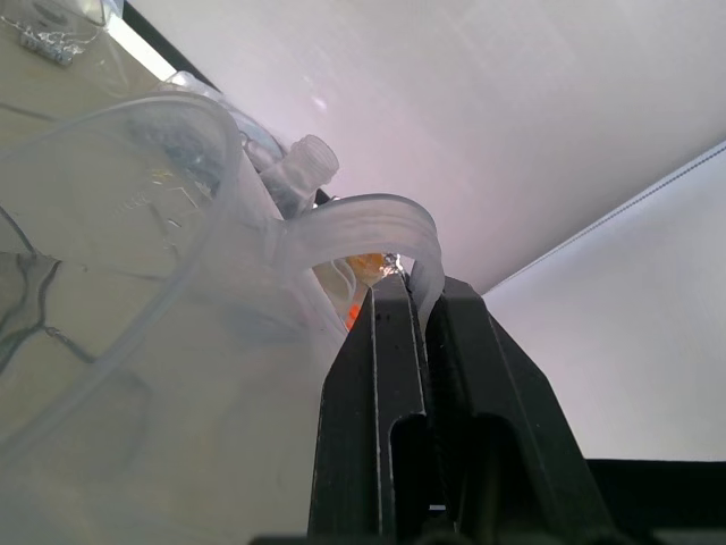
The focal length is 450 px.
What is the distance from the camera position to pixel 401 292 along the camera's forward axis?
0.079 m

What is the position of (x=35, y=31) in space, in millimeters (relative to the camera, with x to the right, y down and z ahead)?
(-296, -219, 406)

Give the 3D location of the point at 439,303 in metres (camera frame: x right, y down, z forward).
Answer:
(0.014, 0.006, 0.076)

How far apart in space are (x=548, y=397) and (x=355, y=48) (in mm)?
702

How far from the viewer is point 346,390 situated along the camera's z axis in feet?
0.205

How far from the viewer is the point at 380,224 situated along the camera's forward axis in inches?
3.31

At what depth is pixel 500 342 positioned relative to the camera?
6.8cm

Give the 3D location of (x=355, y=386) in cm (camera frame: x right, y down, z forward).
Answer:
(-0.1, 1.6, 6.2)

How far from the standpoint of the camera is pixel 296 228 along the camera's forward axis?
0.082m

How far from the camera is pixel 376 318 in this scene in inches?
2.85

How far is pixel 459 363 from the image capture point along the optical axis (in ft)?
0.212

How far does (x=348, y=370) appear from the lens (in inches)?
2.57

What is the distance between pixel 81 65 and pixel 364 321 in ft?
1.649

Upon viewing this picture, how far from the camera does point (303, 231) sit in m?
0.082
